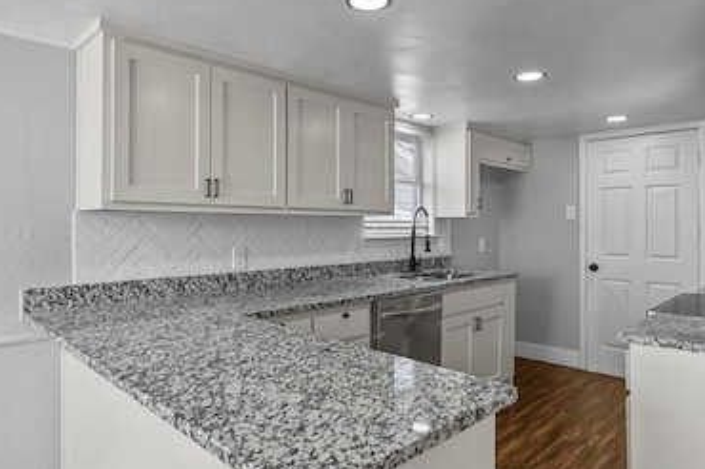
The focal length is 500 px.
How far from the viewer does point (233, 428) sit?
2.72 ft

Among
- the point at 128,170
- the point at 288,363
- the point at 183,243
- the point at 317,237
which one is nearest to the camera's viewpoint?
the point at 288,363

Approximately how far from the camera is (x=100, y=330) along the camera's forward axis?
1676 millimetres

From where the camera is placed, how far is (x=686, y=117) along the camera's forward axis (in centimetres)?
386

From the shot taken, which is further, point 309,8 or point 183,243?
point 183,243

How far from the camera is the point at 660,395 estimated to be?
5.40ft

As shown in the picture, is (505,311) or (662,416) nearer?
(662,416)

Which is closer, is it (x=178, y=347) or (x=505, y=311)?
(x=178, y=347)

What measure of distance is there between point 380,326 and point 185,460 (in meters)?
1.69

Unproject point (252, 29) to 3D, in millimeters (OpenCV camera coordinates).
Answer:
(-421, -858, 2088)

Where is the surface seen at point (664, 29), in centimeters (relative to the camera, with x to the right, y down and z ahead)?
(129, -85, 212)

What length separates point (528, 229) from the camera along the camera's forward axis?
16.3 ft

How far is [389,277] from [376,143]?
972 mm

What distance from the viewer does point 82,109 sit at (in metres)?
2.23

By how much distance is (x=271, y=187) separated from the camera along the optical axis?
2.63 meters

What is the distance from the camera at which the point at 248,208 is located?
8.33 ft

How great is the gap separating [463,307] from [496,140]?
66.5 inches

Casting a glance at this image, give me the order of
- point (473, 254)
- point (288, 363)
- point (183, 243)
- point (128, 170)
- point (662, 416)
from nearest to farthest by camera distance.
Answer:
1. point (288, 363)
2. point (662, 416)
3. point (128, 170)
4. point (183, 243)
5. point (473, 254)

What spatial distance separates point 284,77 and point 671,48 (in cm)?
185

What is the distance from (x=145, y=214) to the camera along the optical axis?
97.4 inches

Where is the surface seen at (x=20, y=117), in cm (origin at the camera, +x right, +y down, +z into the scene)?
(-142, -50, 211)

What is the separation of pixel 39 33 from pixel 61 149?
50 centimetres

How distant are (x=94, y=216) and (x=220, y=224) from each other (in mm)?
655
